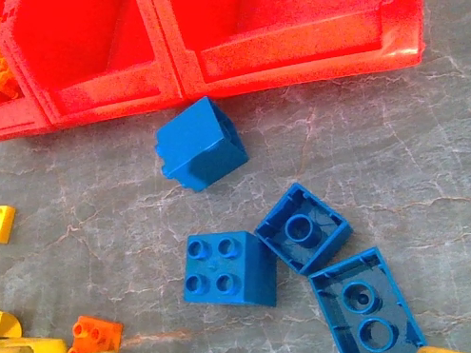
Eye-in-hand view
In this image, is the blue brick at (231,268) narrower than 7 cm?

Yep

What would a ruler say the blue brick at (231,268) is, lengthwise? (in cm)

Around 4.6 cm

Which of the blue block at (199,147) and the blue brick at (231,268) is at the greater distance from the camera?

The blue block

